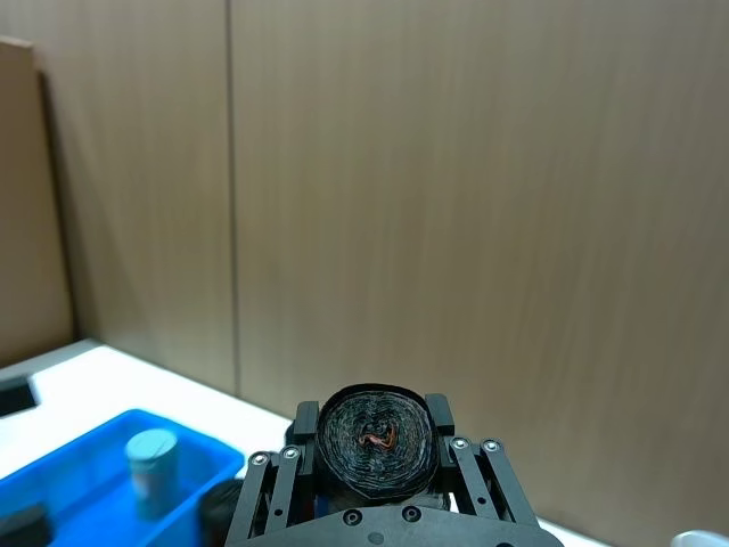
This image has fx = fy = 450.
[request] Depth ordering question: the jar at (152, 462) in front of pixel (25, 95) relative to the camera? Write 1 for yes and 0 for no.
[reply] 1
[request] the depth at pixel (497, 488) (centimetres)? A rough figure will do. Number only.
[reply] 13
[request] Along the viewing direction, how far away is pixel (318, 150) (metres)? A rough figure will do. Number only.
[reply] 0.53
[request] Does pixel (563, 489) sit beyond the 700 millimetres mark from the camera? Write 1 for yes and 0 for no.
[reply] 0
